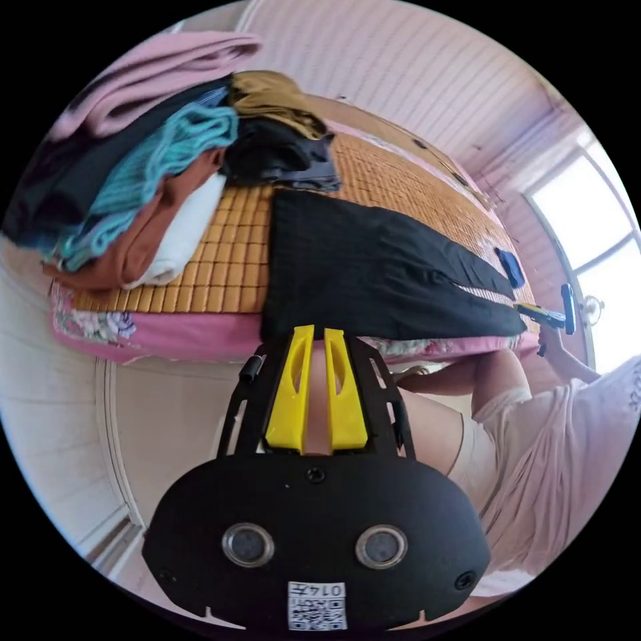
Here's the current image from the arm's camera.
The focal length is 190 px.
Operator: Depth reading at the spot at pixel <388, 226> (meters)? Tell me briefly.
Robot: 0.398 meters.
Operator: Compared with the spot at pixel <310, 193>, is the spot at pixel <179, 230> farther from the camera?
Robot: no
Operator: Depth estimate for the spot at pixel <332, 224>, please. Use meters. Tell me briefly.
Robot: 0.352 meters from the camera.
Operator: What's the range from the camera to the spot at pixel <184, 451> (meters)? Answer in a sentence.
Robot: Its depth is about 0.592 meters.
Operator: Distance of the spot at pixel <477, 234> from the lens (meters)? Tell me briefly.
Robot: Looks like 0.689 meters.
